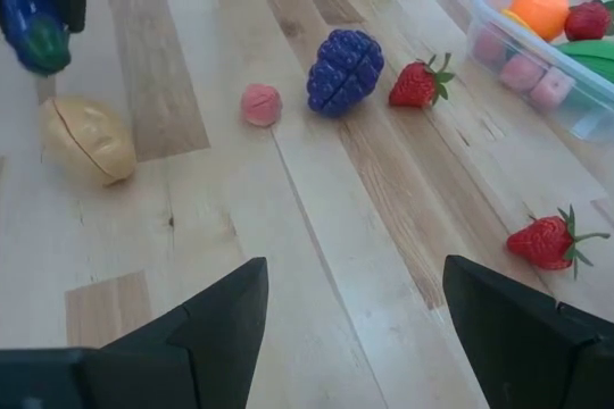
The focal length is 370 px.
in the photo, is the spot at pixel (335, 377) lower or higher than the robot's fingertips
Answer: Lower
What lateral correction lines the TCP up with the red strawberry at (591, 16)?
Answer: Right: 0.207 metres
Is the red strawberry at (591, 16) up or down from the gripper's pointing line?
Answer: Up
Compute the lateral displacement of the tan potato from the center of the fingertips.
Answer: Left: 0.137 metres
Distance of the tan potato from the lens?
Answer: 0.195 metres
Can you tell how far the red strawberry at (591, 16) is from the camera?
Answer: 0.294 metres
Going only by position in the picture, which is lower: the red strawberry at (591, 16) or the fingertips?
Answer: The fingertips
